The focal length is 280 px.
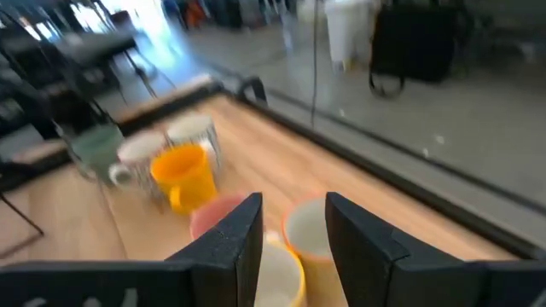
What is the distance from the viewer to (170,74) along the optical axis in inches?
137.42

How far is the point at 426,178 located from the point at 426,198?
1.343 meters

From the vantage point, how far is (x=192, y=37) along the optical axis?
187.44 inches

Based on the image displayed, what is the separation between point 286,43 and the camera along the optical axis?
12.433ft

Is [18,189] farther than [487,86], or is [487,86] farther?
[487,86]

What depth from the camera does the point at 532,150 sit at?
5.385 ft

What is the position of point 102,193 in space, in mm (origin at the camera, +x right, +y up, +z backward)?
(-354, -80, -566)

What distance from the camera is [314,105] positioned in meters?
2.418

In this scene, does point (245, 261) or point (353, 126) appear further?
point (353, 126)

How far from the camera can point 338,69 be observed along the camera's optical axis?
295.4 cm

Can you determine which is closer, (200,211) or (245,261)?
(245,261)

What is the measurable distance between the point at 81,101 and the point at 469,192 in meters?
1.762

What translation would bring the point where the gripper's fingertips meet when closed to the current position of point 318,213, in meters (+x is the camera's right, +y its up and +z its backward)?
(0.043, -0.051, -0.217)

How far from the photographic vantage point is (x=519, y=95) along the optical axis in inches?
81.21

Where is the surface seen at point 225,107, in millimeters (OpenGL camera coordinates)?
(-136, 135, -782)

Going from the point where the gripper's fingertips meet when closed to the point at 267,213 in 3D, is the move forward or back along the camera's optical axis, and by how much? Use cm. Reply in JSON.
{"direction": "forward", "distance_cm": 34.8}

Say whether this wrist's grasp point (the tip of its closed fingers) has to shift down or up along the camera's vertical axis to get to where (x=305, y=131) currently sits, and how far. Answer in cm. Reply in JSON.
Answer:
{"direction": "up", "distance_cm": 6.8}

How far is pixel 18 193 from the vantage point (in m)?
0.617

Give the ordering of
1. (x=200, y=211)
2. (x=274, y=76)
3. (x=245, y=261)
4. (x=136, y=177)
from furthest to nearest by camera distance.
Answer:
(x=274, y=76), (x=136, y=177), (x=200, y=211), (x=245, y=261)

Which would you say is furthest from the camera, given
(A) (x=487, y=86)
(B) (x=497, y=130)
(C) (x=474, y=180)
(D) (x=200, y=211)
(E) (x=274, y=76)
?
(E) (x=274, y=76)

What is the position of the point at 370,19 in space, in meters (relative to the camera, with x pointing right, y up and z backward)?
(0.947, 1.325, -2.676)

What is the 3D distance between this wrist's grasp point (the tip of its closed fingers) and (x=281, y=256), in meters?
0.200

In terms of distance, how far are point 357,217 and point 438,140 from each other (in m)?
2.064

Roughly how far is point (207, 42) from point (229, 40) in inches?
16.29

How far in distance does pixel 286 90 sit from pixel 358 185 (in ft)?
7.579

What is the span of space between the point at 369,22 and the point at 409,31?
2.349ft

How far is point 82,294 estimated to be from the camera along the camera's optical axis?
0.115 feet
